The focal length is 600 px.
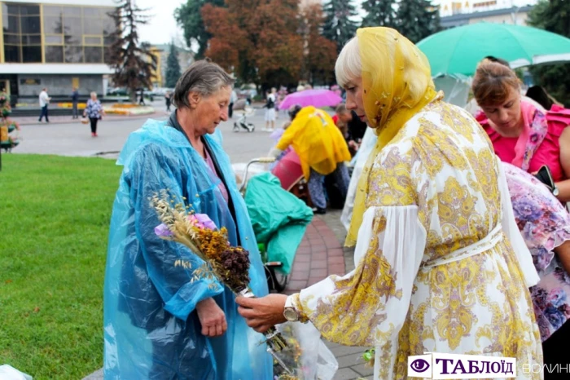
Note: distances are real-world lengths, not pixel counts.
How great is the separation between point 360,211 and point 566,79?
71.1 ft

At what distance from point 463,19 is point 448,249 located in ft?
240

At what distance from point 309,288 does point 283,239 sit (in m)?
3.02

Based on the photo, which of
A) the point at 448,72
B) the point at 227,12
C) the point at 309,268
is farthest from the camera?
the point at 227,12

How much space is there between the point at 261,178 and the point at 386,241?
3.31 metres

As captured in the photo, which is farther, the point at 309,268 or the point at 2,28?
the point at 2,28

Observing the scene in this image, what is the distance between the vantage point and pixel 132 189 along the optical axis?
8.01 ft

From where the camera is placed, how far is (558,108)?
3217 mm

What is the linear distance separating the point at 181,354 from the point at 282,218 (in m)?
2.36

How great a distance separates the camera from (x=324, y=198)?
8648 mm

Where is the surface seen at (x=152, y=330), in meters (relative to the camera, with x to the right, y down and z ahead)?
(-0.55, 0.58, 2.48)

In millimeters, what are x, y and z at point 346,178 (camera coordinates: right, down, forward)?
(914, -163, 8930)

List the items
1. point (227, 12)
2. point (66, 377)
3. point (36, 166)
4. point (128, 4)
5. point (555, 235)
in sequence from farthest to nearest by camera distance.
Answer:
point (227, 12) → point (128, 4) → point (36, 166) → point (66, 377) → point (555, 235)

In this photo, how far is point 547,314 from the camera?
2.47 meters

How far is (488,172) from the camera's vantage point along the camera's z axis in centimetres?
183

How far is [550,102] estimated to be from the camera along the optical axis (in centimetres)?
443

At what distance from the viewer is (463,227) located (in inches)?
68.9

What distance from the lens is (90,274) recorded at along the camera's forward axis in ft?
17.5

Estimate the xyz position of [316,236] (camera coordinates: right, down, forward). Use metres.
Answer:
(0.38, 0.56, 7.33)

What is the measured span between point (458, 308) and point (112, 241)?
1.46 meters

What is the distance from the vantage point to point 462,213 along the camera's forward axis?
1744 millimetres

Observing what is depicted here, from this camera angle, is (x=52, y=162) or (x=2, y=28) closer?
(x=52, y=162)

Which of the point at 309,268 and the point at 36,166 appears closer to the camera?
the point at 309,268
